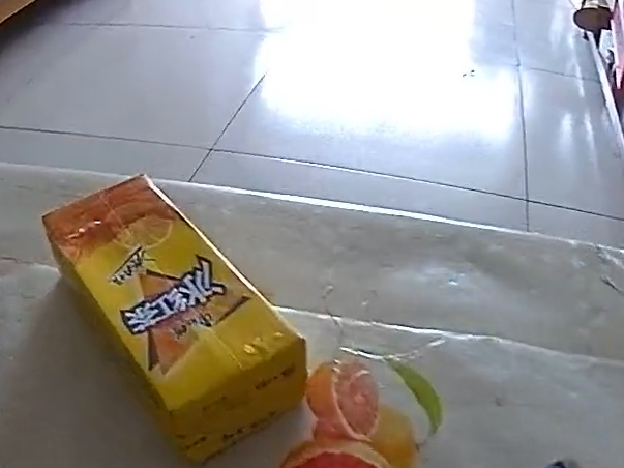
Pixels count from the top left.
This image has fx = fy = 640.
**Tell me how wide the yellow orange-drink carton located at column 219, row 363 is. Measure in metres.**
0.054 metres

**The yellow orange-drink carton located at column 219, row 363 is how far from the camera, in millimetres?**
212 millimetres

